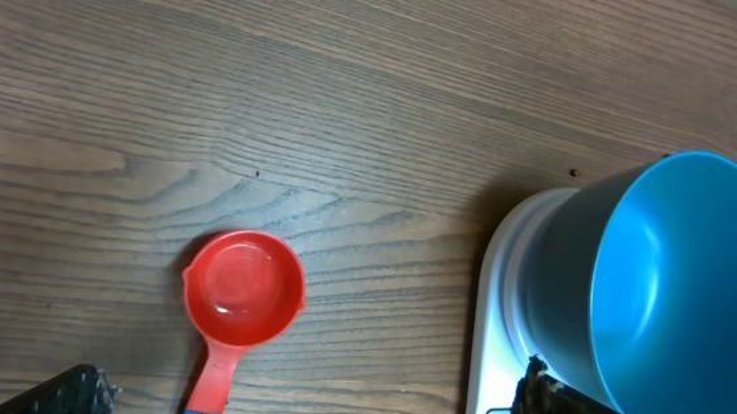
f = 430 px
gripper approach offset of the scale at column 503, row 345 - 16 centimetres
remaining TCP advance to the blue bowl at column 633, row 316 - 19 centimetres
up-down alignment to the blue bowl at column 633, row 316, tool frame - down: 12 centimetres
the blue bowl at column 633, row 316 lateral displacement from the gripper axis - right: 23 centimetres
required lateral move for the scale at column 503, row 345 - right
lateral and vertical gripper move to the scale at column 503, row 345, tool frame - right: 13 centimetres, down: 12 centimetres
